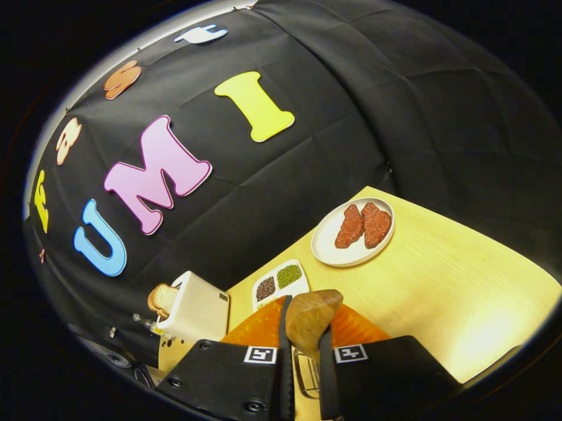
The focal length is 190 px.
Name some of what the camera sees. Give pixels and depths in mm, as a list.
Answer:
- wooden spoon (309, 316): 90 mm

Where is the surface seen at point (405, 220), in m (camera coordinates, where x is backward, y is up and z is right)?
(-0.330, -0.023, 0.259)

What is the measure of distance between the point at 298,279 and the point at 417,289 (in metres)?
0.252

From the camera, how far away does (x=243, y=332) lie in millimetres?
82

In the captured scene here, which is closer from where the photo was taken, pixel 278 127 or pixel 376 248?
pixel 376 248

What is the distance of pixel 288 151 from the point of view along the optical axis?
1.997 feet

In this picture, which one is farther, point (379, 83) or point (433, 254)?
point (379, 83)

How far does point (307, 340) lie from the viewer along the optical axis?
7.7cm

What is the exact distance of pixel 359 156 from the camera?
0.674 meters

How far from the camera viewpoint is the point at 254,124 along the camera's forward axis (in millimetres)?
563

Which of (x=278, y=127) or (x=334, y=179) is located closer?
(x=278, y=127)

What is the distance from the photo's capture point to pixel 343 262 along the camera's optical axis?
328 mm

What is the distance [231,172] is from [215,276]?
0.431 m

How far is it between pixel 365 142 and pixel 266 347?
31.35 inches

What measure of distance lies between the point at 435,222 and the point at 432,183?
46.1 centimetres

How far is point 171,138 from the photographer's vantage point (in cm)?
50.1

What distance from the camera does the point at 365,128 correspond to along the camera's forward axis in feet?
2.143

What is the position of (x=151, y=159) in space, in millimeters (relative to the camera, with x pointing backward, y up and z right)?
(-495, 192, -442)
